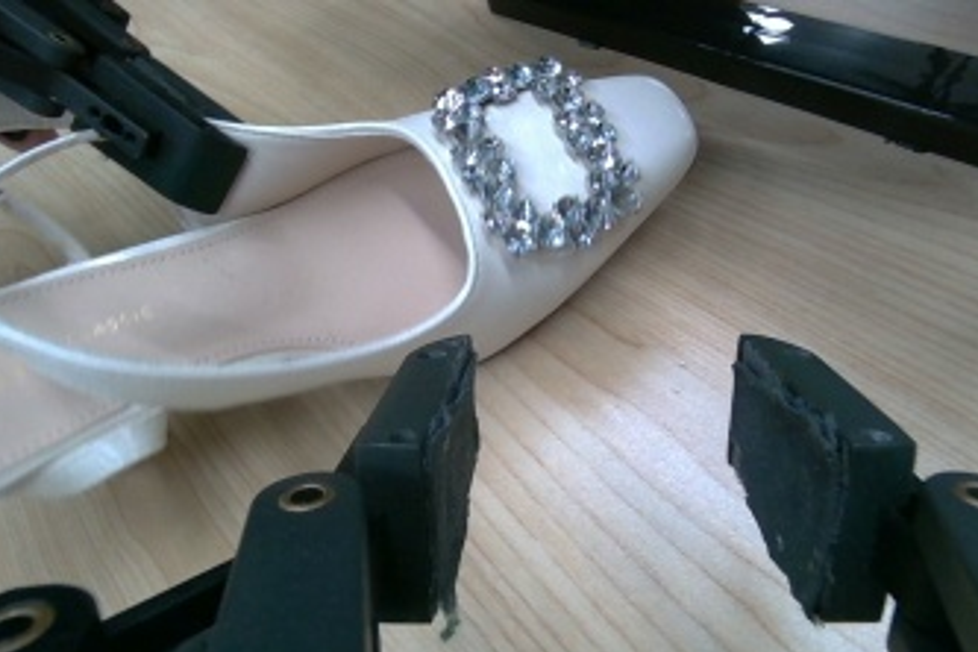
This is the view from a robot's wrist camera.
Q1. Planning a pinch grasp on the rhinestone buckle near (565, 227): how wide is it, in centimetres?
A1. about 4.0 centimetres

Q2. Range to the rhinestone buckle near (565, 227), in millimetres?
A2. about 161 millimetres

